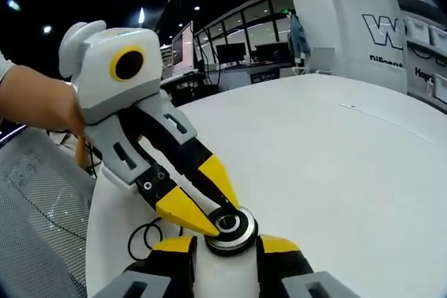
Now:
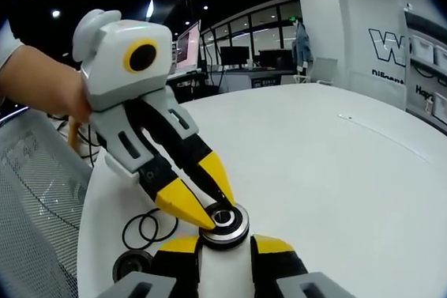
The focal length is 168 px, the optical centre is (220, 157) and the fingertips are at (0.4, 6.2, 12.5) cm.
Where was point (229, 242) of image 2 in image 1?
[235, 249]
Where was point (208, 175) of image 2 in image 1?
[209, 179]
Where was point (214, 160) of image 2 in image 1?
[215, 164]
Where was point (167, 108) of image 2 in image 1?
[163, 113]
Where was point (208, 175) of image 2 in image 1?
[208, 180]
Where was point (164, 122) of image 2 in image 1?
[161, 128]
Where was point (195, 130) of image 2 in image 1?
[193, 134]
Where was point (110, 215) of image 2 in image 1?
[117, 225]
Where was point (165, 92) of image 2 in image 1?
[160, 96]
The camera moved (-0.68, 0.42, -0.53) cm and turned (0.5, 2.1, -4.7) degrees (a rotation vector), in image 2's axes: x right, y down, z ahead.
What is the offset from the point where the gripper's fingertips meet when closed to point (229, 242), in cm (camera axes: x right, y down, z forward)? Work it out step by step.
In image 1: (235, 249)
Lens distortion: too large to triangulate
Depth by eye ≈ 11.6 cm
Right of the camera ≈ 0.6 cm
Down from the camera ≈ 6.5 cm
Offset = (right, down, depth) - fingertips = (0.6, 6.5, 11.6) - (0.4, 6.2, 12.5) = (0.2, 0.3, -0.9) cm
Between the fingers? yes
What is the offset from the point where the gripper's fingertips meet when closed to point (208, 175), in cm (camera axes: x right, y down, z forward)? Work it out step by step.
In image 1: (209, 179)
Lens distortion: small
Without the rotation = (209, 179) rotated by (-0.5, -2.1, 4.7) degrees = (201, 179)
Parallax in x = 201 - 208 = -7 px, too small to triangulate
Depth by eye ≈ 13.2 cm
Right of the camera = (x - centre x) * depth / focal length = (208 - 220) * 13.2 / 168 = -0.9 cm
Down from the camera = (y - centre y) * depth / focal length = (175 - 157) * 13.2 / 168 = 1.4 cm
Offset = (right, down, depth) - fingertips = (-0.9, 1.4, 13.2) - (0.4, 6.2, 12.5) = (-1.3, -4.8, 0.7) cm
Between the fingers? no
